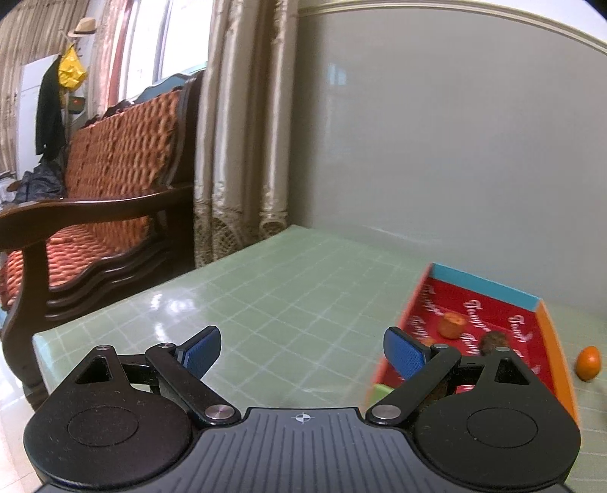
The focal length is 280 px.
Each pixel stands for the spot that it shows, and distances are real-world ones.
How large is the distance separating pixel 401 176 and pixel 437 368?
0.491 m

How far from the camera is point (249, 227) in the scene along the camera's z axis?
2.044 ft

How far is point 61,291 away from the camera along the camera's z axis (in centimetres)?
45.2

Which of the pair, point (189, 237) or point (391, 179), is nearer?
point (391, 179)

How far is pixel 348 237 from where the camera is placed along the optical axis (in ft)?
1.989

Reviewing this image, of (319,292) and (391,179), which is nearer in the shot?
(319,292)

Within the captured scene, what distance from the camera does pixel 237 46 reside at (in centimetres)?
43.8

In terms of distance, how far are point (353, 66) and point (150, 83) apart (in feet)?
3.597

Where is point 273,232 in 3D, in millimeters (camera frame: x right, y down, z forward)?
(-67, -64, 621)

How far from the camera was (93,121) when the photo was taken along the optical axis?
1.141 meters

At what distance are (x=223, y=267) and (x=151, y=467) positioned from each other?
368 millimetres

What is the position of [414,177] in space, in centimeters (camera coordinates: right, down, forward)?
(20.9, -16.0, 49.2)

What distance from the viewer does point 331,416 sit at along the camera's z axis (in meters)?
0.060

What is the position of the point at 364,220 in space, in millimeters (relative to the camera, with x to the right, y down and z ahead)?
(125, -86, 574)

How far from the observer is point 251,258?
433mm

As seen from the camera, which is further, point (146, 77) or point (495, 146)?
point (146, 77)

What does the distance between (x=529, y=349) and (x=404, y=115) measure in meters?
0.445

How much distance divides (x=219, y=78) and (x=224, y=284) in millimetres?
437

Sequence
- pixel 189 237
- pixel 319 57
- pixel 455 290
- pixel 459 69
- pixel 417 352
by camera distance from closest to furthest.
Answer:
pixel 417 352 → pixel 455 290 → pixel 459 69 → pixel 319 57 → pixel 189 237

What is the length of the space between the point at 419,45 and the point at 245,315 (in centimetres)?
56.0

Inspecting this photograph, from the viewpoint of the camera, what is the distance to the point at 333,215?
0.612m

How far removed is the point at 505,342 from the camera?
23.3cm

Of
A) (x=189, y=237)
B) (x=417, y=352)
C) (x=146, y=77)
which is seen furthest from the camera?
(x=146, y=77)
